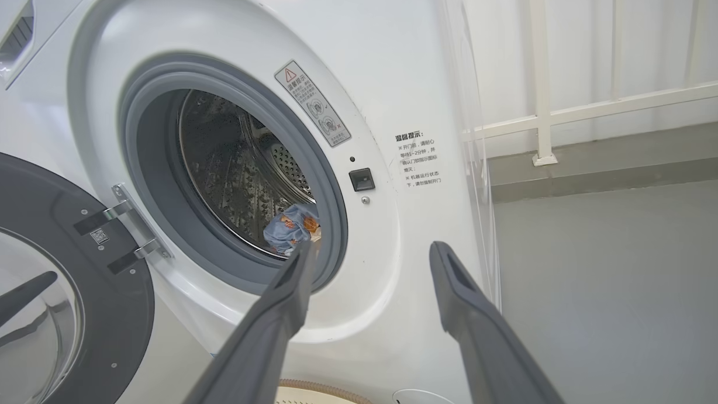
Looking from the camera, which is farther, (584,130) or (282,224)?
(584,130)

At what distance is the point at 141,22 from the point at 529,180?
965 millimetres

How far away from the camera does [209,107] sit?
591 millimetres

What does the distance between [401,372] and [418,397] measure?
0.190ft

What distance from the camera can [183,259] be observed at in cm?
47.5

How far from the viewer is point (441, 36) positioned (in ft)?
0.607

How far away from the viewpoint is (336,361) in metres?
0.430

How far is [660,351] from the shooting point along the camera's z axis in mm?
440

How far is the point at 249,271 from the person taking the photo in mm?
464

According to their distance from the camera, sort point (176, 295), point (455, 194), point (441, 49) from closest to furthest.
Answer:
point (441, 49) → point (455, 194) → point (176, 295)

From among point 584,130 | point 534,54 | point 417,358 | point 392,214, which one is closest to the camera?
point 392,214

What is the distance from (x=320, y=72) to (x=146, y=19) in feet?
0.617

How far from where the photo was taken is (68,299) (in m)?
0.378

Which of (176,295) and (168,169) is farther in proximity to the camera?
(176,295)

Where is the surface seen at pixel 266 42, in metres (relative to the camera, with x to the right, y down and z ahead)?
(-0.078, -0.134, 0.240)

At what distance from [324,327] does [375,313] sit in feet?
0.386

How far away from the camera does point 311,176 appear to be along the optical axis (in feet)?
0.949

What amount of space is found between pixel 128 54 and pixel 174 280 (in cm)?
36.2

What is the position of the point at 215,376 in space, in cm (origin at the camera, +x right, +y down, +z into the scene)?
(-2.8, 3.4, 5.5)

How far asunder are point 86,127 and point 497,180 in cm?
100.0

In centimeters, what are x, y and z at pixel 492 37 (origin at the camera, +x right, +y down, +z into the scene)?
(38.4, -47.4, 80.7)

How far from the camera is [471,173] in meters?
0.233

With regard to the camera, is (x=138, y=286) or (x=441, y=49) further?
(x=138, y=286)
